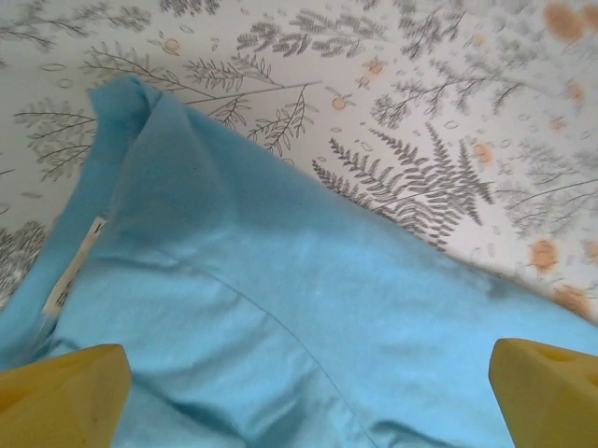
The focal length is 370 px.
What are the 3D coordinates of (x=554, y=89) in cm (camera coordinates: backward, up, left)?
(-28.7, 10.8, -20.2)

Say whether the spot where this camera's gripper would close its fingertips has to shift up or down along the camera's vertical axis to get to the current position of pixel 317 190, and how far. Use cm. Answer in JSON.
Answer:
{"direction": "up", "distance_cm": 5.3}

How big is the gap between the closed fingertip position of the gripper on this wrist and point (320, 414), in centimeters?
10.8

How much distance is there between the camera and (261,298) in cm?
18.3

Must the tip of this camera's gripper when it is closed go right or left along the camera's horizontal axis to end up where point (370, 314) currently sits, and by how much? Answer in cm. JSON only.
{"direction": "right", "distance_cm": 3.4}

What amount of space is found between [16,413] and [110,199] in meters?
0.137

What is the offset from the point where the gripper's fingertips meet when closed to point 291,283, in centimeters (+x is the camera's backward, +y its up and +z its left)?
(-9.4, 0.4, 0.8)

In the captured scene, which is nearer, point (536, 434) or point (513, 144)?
point (536, 434)

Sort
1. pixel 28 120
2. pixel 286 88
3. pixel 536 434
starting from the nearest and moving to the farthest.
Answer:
pixel 536 434, pixel 28 120, pixel 286 88

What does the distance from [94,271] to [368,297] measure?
0.135 m

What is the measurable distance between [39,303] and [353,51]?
235mm

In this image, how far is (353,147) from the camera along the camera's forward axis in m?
0.230

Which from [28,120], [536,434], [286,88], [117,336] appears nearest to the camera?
[536,434]

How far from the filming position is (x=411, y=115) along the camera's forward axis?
24.7cm

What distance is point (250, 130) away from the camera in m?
0.215

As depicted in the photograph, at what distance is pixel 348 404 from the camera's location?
18.8cm

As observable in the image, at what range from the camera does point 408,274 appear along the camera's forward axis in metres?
0.201

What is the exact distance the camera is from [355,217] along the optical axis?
0.202m

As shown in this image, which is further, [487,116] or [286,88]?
[487,116]

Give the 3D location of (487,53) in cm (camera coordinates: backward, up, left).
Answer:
(-27.8, 13.2, -14.3)

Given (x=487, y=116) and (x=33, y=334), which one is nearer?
(x=33, y=334)

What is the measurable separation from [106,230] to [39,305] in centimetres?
4.6

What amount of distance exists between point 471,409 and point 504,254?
9.9 centimetres

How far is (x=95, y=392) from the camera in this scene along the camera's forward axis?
81mm

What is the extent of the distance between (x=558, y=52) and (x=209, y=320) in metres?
0.342

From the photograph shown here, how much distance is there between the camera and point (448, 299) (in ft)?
0.663

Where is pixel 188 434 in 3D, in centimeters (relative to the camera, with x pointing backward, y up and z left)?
(-16.2, -9.4, 5.1)
